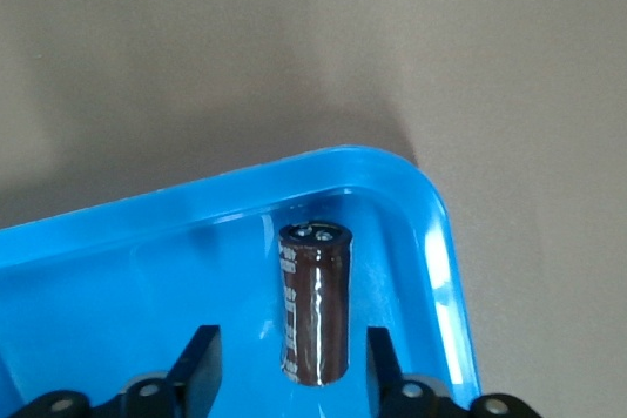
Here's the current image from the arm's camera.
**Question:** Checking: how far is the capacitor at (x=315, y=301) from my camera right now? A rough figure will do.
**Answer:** It's roughly 0.17 m from the lens.

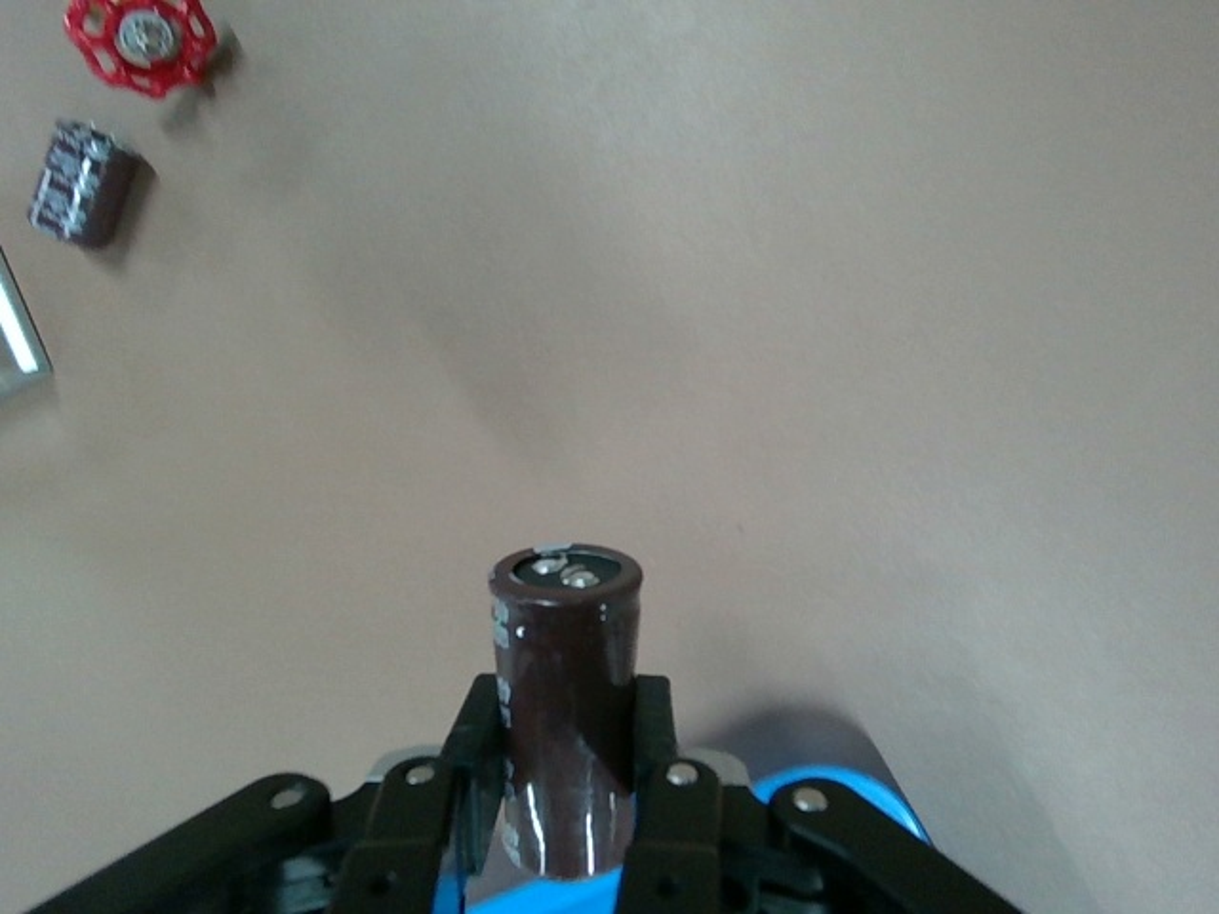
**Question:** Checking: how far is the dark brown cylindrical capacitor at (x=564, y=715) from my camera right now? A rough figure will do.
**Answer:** It's roughly 0.14 m from the lens.

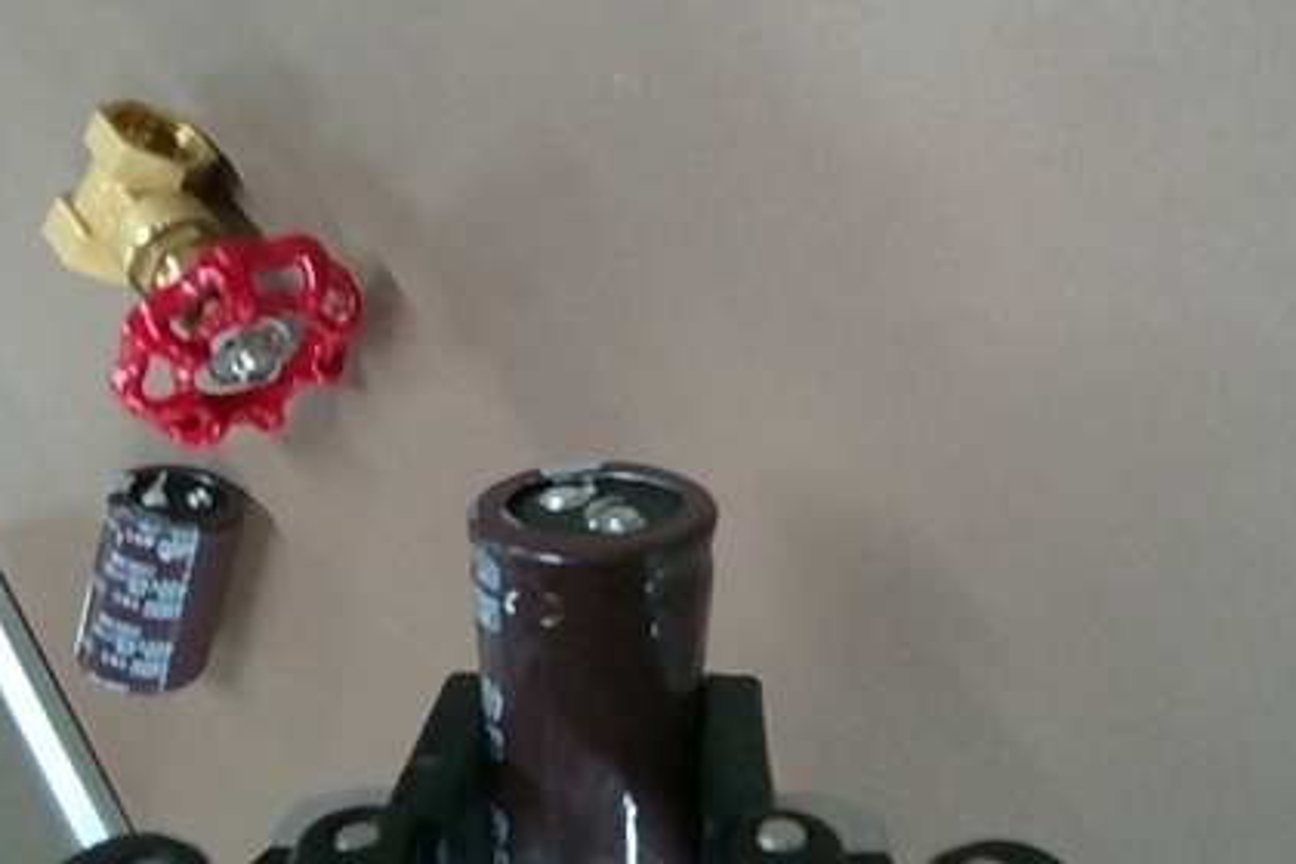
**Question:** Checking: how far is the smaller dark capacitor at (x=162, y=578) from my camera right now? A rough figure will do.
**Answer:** It's roughly 0.27 m from the lens.

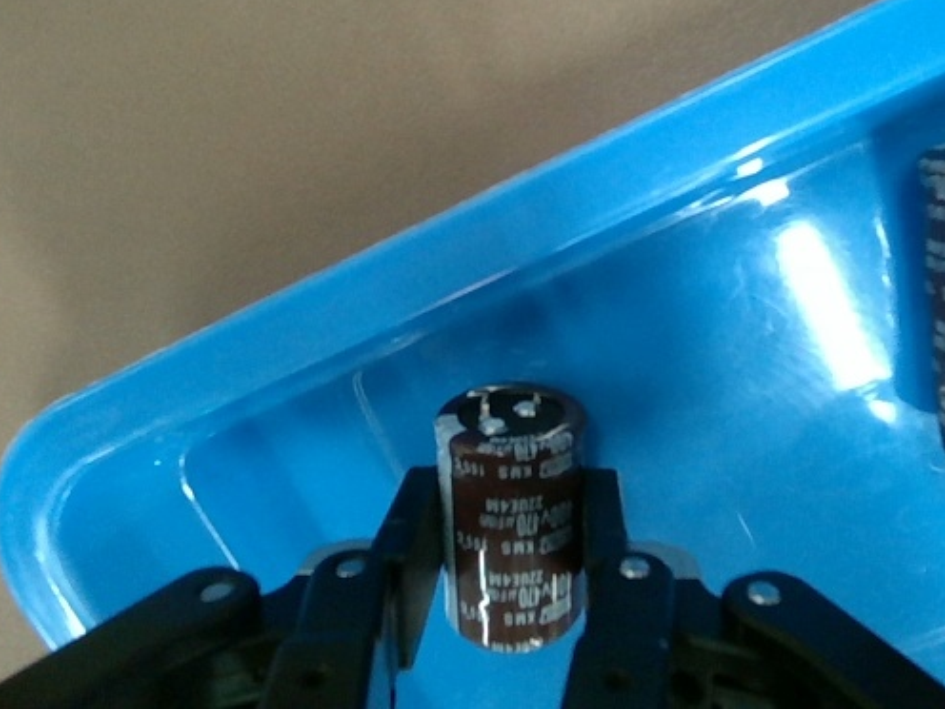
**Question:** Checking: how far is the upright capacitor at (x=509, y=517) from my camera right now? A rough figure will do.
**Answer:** It's roughly 0.13 m from the lens.

